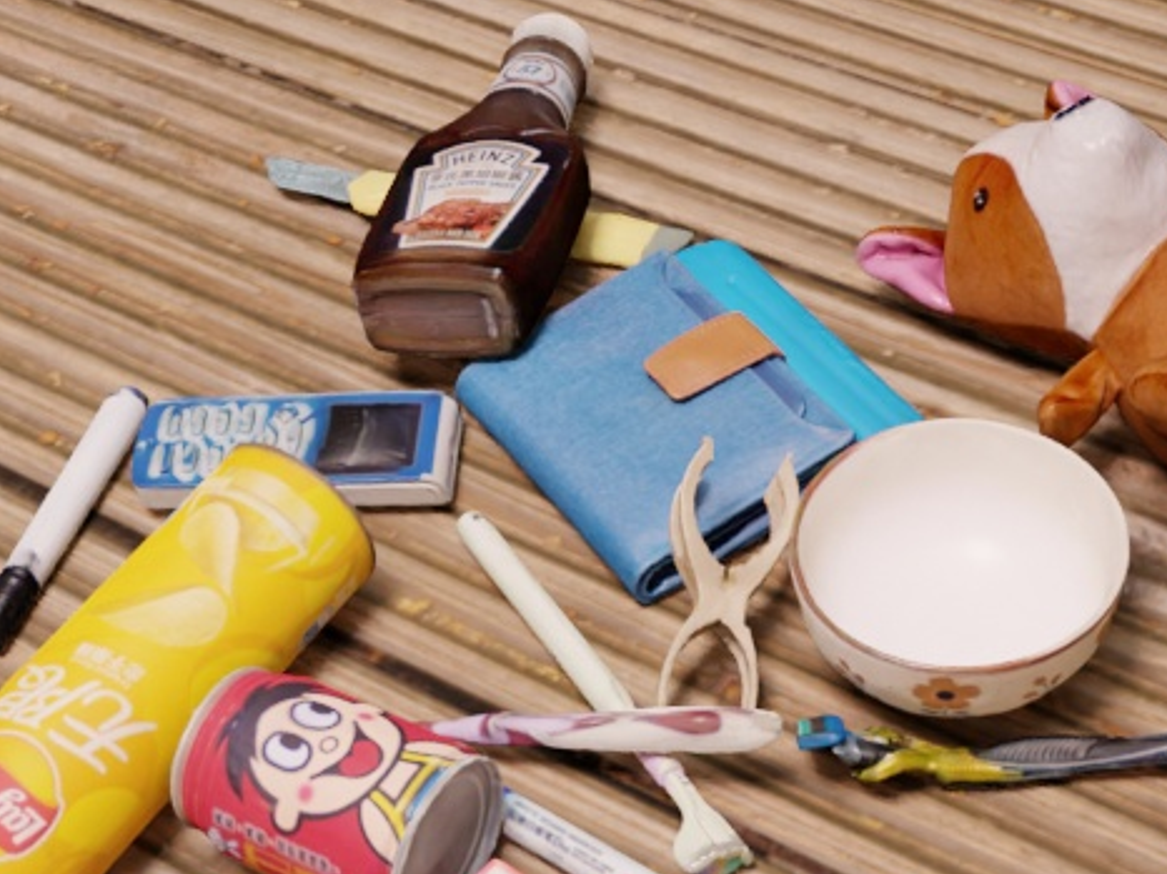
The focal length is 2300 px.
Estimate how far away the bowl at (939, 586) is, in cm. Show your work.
Edge pixels: (788, 566), (1131, 566)
True size across the view ≈ 11.8 cm
Size in pixels = 1131 - 788 = 343 px
Distance = focal length · true size / size in pixels = 2300 · 11.8 / 343 = 79.1 cm
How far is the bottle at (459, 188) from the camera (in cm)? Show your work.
Edge pixels: (571, 18), (411, 357)
True size across the view ≈ 15.4 cm
Size in pixels = √((571 - 411)² + (357 - 18)²) = 375 px
Distance = focal length · true size / size in pixels = 2300 · 15.4 / 375 = 94.5 cm
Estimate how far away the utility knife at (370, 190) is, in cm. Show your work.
Edge pixels: (264, 171), (690, 244)
True size across the view ≈ 18.3 cm
Size in pixels = √((690 - 264)² + (244 - 171)²) = 432 px
Distance = focal length · true size / size in pixels = 2300 · 18.3 / 432 = 97.4 cm
